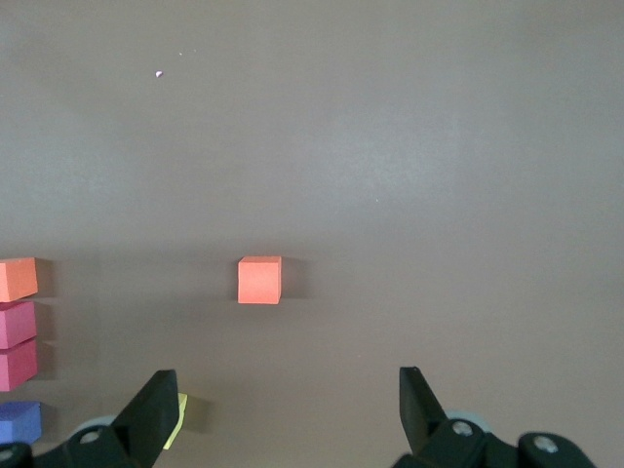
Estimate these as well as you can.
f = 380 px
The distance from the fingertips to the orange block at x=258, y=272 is 0.40 meters.
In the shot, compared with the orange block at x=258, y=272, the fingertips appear lower.
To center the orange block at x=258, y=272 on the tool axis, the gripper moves 0.07 meters left and 0.04 meters down.
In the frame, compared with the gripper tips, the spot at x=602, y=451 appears lower.
